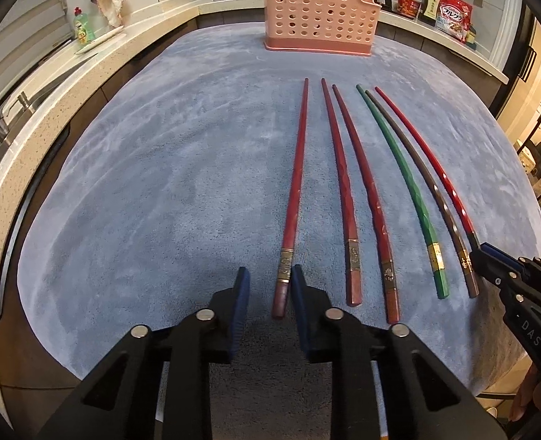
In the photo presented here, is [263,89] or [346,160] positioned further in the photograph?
[263,89]

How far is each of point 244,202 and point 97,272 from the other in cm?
12.4

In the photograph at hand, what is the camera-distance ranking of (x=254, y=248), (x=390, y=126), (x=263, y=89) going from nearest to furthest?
(x=254, y=248) → (x=390, y=126) → (x=263, y=89)

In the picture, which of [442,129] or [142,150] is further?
[442,129]

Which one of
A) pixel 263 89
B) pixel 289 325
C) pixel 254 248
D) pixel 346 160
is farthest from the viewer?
pixel 263 89

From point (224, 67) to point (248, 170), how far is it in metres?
0.19

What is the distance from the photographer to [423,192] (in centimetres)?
14.9

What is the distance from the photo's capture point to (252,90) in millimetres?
209

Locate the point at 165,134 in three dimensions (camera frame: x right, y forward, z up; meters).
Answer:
(-0.098, 0.180, 0.080)

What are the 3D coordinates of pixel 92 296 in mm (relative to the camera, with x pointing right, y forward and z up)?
(-129, 115, -57)

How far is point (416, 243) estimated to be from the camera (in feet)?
0.43

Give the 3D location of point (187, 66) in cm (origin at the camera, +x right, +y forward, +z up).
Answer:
(-12.2, 25.4, 22.6)

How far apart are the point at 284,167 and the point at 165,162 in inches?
3.86

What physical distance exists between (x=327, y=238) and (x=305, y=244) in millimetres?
15

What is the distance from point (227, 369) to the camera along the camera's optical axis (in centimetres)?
10.1

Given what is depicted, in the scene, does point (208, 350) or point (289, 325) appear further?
point (289, 325)

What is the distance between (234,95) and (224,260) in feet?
0.57

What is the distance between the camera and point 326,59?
10.17 inches

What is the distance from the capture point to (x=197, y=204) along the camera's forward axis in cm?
14.7

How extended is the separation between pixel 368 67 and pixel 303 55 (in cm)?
10.1

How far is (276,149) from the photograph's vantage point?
16.8 cm

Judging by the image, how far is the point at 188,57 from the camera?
27.6 centimetres

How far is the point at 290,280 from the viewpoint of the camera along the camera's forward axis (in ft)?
0.41
